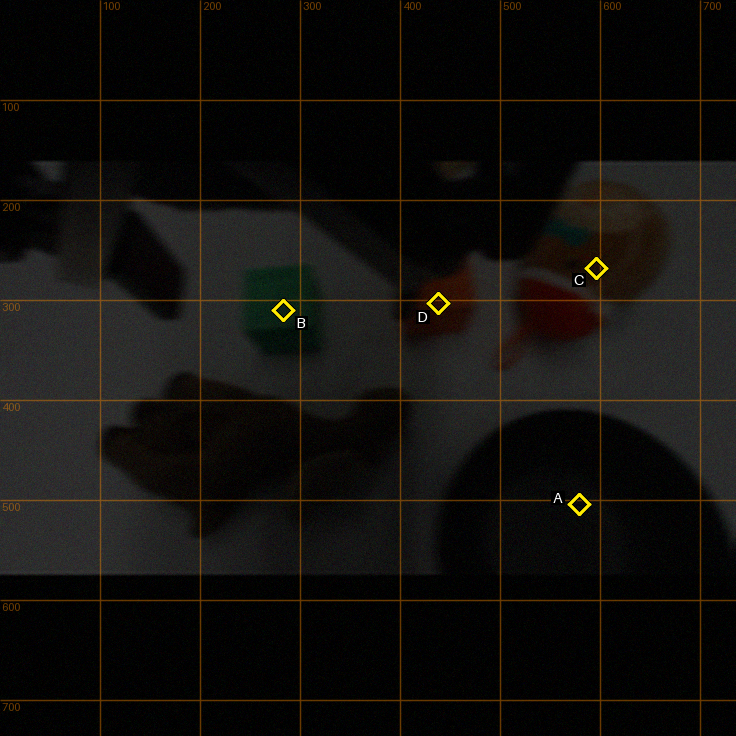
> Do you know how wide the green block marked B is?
Approximately 6.0 centimetres
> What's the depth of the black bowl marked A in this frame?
Approximately 30.0 centimetres
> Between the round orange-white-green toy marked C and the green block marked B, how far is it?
Approximately 23.6 centimetres
